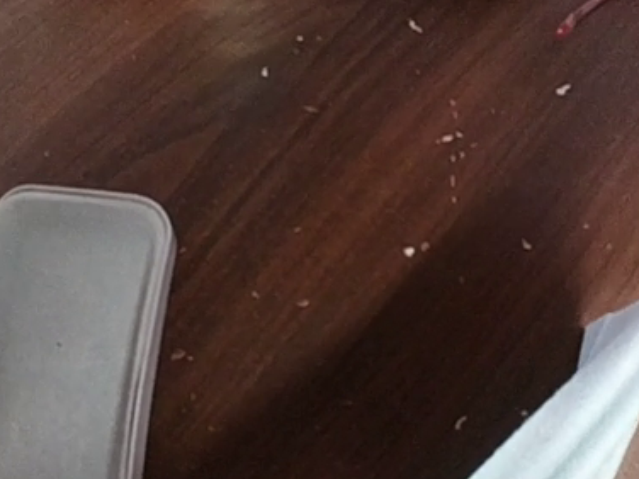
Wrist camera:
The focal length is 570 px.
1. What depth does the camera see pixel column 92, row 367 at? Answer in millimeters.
177 millimeters.
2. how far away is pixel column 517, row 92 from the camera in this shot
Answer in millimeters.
223 millimeters.
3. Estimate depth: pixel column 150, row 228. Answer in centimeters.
18.4 centimeters.
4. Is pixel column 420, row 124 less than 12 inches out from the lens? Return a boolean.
True
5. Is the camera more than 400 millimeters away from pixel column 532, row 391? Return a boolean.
False
